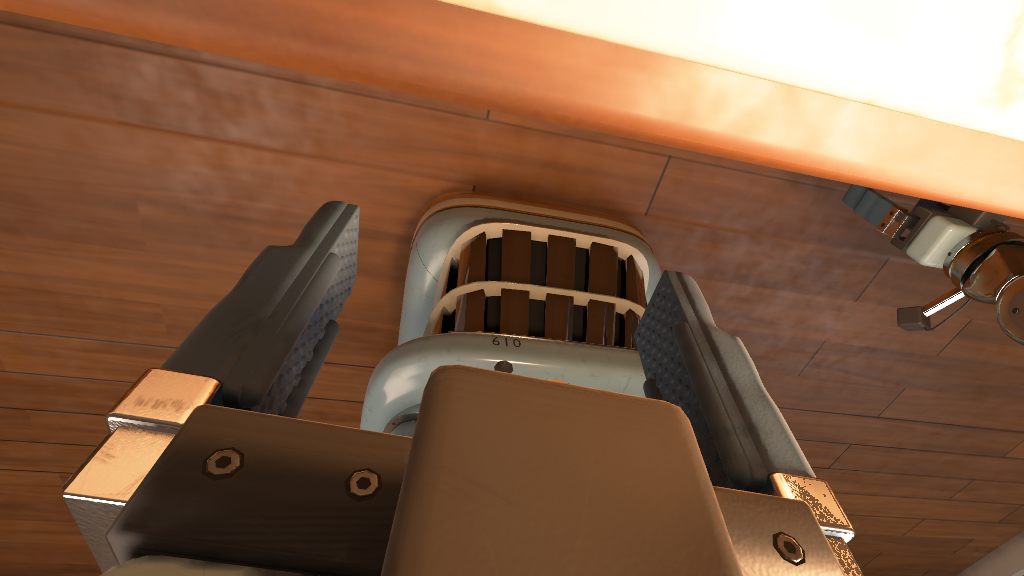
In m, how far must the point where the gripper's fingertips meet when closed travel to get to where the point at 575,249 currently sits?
0.612

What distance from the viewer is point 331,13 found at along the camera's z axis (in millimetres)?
117

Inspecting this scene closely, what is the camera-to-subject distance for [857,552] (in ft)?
6.155

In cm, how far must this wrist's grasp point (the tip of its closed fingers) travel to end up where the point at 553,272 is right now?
58.5

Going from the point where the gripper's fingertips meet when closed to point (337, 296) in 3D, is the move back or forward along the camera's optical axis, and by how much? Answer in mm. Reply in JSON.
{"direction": "back", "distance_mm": 20}

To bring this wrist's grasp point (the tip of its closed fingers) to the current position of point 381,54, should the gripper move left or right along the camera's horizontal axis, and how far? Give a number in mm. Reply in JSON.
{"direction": "left", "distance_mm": 31}

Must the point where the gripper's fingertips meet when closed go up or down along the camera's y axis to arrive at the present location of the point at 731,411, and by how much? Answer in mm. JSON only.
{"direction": "down", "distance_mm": 31}

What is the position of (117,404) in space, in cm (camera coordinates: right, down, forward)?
(-6.0, 1.8, 7.5)

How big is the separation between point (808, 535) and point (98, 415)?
1.489m

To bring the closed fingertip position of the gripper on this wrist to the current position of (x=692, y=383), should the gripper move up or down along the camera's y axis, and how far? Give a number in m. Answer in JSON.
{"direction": "down", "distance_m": 0.027}

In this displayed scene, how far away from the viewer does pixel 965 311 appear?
1165 millimetres

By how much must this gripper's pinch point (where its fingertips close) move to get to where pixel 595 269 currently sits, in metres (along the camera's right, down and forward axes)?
(0.130, -0.024, 0.600)

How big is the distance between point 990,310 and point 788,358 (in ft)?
1.555

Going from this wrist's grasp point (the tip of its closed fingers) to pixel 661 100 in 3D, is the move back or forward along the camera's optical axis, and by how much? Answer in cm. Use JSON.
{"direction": "back", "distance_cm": 2.3}

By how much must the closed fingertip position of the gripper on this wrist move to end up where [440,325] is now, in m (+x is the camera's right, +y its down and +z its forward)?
(-0.102, 0.059, 0.556)

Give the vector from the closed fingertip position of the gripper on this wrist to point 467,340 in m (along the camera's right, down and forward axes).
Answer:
(-0.054, 0.069, 0.450)

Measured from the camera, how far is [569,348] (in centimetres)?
63.4

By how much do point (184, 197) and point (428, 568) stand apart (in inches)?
39.62

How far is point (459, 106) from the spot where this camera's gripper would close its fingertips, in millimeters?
710

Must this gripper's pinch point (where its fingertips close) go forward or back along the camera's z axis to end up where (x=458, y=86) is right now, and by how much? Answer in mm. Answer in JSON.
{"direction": "back", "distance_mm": 29}
